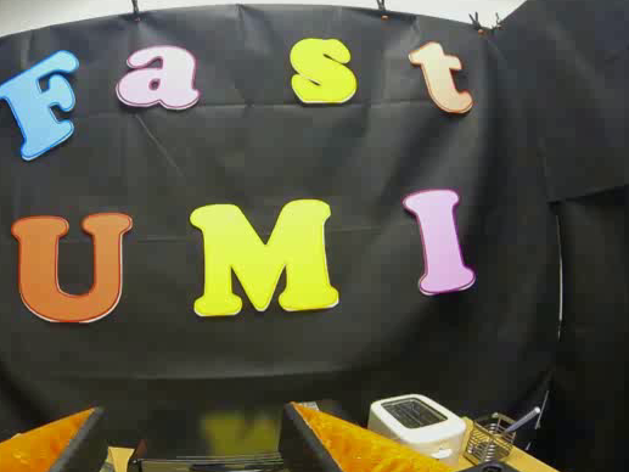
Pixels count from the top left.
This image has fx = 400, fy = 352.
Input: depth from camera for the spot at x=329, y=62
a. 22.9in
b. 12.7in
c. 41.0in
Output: c
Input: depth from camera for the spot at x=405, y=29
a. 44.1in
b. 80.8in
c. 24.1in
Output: a
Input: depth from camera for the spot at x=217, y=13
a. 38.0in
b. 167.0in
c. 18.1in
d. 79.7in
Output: a
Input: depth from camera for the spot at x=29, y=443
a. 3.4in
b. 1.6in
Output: a
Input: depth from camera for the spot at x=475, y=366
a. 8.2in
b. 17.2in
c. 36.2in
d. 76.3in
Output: c
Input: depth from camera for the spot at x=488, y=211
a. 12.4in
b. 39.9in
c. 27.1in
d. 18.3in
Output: b
